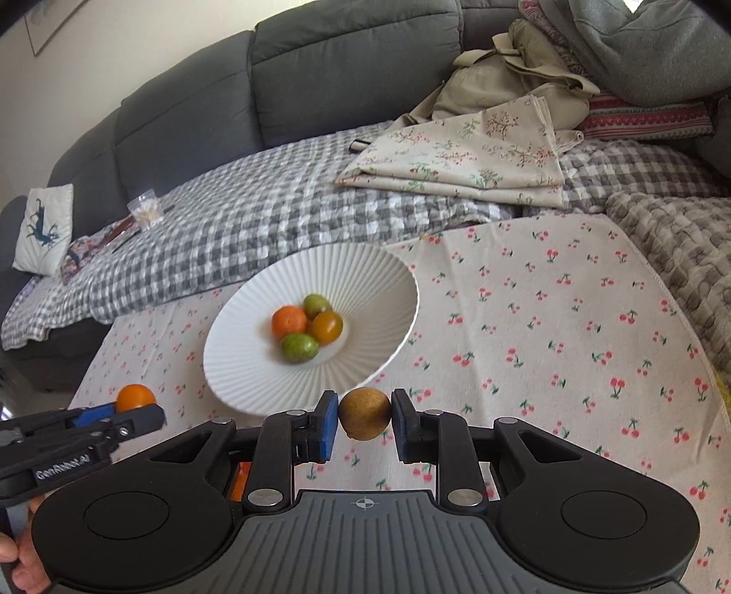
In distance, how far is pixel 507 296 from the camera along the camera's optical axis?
12.01 inches

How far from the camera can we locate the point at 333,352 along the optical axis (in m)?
0.32

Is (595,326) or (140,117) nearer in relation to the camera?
(595,326)

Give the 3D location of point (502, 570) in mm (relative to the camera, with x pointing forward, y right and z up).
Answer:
(37, 20, -38)

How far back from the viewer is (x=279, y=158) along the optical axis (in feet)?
2.35

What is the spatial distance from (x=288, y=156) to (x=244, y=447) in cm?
75.2

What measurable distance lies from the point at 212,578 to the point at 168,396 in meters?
0.37

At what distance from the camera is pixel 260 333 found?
0.34 meters

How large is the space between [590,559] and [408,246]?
1.208 ft

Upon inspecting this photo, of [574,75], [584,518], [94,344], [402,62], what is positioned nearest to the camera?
[584,518]

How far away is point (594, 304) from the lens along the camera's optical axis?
0.26 meters

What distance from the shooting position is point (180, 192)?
0.80 m

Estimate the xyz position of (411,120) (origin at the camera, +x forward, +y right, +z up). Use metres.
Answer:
(0.621, 0.093, 0.405)

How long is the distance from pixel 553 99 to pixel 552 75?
0.154ft

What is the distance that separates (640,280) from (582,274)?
0.06 m

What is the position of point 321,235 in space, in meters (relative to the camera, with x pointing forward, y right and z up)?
(0.422, -0.057, 0.102)

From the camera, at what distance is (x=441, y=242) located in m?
0.36

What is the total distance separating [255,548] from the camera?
4.3 cm

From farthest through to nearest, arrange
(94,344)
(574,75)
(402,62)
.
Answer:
(402,62) > (94,344) > (574,75)

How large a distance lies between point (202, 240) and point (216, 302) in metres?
0.12

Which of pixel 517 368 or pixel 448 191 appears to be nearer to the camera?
pixel 517 368

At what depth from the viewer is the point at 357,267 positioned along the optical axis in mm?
358
